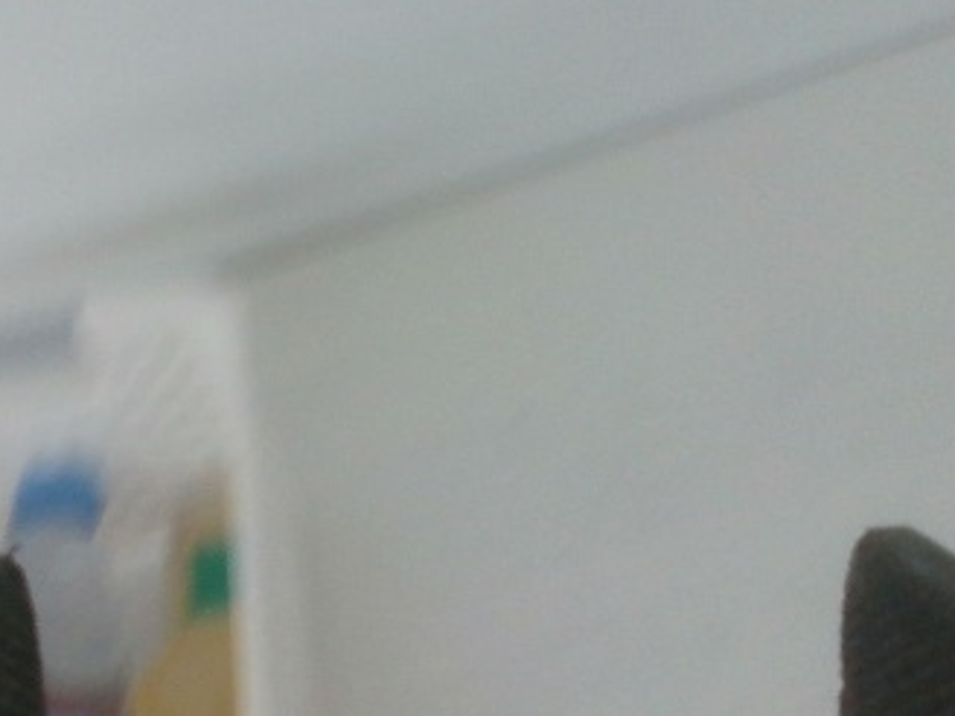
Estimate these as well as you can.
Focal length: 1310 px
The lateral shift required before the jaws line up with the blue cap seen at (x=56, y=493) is 14 centimeters to the left.
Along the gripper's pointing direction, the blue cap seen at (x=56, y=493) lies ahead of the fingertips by 37 centimeters.
